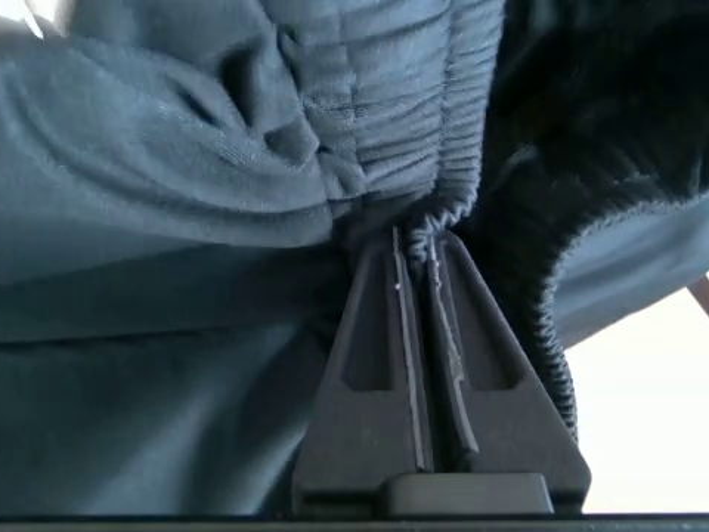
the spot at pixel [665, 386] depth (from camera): 134 cm
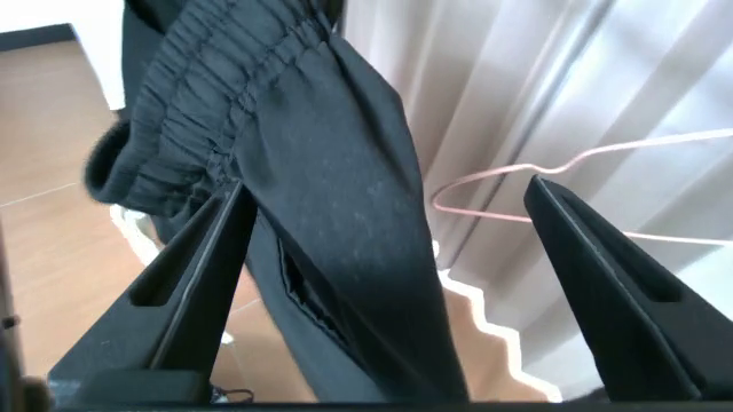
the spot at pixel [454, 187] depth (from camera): 117 cm
